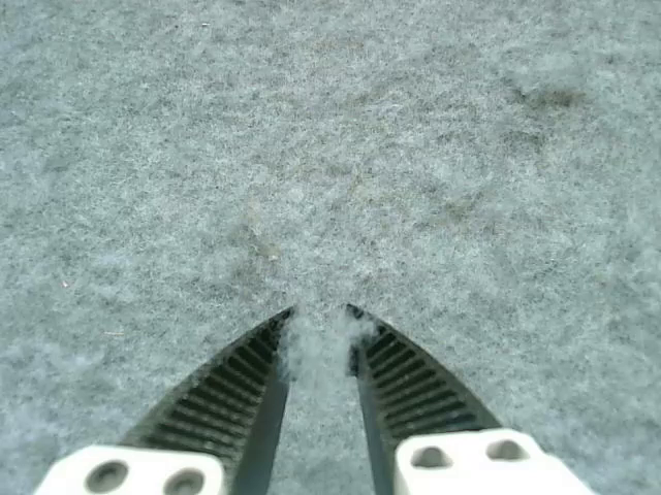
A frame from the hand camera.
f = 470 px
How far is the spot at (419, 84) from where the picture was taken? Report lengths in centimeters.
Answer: 19.0 cm, roughly.
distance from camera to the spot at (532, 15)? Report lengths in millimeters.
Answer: Around 200 mm.
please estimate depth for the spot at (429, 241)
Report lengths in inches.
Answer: 6.6 in, roughly.
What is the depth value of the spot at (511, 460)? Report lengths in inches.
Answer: That's 3.1 in.
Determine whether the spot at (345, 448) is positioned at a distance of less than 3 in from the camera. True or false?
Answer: false
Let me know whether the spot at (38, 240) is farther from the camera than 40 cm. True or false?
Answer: false
